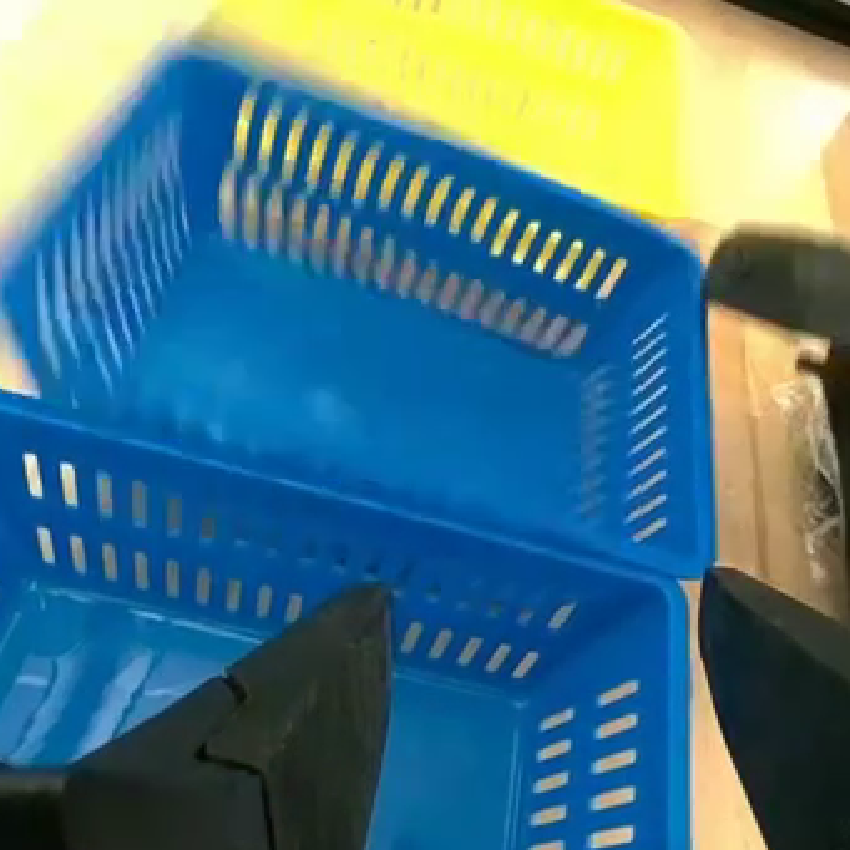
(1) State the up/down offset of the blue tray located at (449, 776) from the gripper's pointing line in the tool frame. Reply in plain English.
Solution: For the arm to point straight at the blue tray located at (449, 776), its up/down shift in the gripper's own frame is 3.0 inches down.
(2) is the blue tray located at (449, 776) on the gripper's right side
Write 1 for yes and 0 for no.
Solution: 0
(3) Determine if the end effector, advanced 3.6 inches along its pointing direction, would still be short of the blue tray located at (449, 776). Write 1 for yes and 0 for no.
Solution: 0
